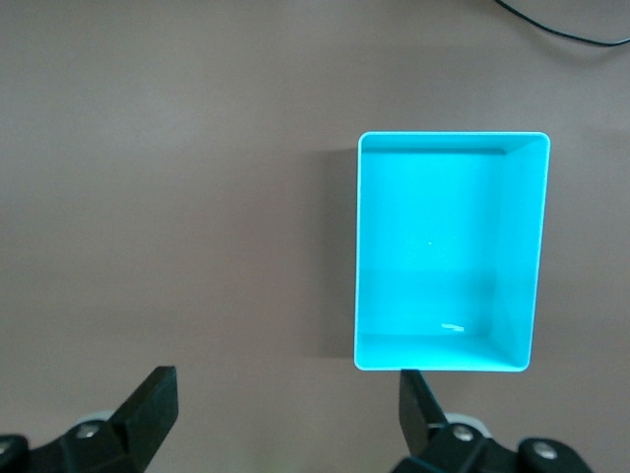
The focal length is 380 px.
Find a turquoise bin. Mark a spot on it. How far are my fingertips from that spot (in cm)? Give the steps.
Where the fingertips would meet: at (292, 376), depth ~ 16.4 cm
Turquoise bin: at (451, 209), depth ~ 58.8 cm
Ahead = object depth - fingertip depth = 58.8 - 16.4 = 42.4 cm
Right of the fingertips ~ 21.8 cm
Down from the fingertips ~ -10.4 cm
Straight-line distance = sqrt(ahead**2 + right**2 + down**2) = sqrt(42.4**2 + 21.8**2 + (-10.4)**2) = 48.8 cm
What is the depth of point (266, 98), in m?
0.570
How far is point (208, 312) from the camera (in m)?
0.619
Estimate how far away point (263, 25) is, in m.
0.556
